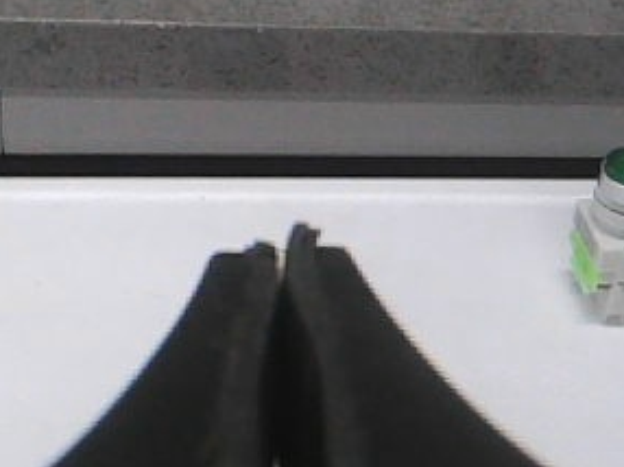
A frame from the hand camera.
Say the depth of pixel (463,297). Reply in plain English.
The distance between the lens and pixel (463,297) is 51.7 centimetres.
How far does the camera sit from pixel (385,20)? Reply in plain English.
Relative to the camera, pixel (385,20) sits at a depth of 52.7 centimetres.
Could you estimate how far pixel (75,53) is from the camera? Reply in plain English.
The camera depth at pixel (75,53) is 50.8 centimetres.
